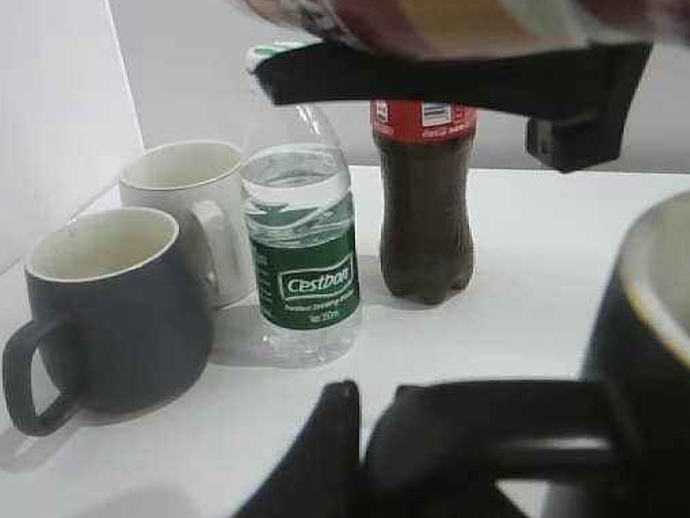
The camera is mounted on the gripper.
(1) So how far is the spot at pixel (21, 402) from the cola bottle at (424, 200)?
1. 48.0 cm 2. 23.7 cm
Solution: 2
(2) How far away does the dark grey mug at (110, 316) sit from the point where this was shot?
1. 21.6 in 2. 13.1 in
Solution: 2
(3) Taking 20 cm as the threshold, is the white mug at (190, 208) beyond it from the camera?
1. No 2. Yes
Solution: 2
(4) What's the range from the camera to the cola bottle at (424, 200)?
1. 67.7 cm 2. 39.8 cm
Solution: 2
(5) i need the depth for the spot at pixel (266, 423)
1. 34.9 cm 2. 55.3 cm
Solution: 1
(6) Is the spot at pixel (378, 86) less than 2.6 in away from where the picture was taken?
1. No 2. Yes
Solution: 1
